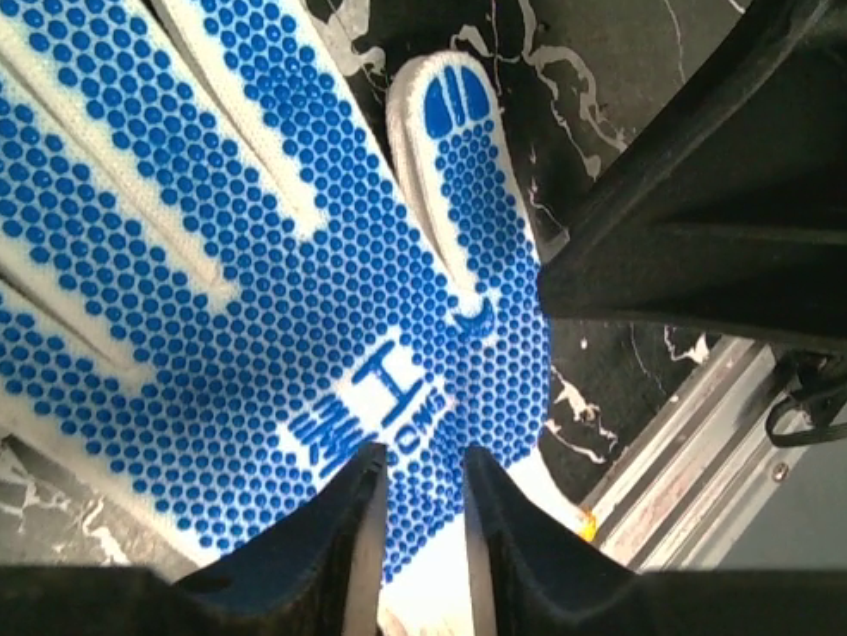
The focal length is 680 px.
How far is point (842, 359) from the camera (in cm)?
32.1
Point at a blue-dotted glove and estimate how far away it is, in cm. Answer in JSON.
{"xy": [221, 307], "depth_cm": 15.6}
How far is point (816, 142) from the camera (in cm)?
13.1
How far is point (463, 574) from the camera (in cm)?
20.6
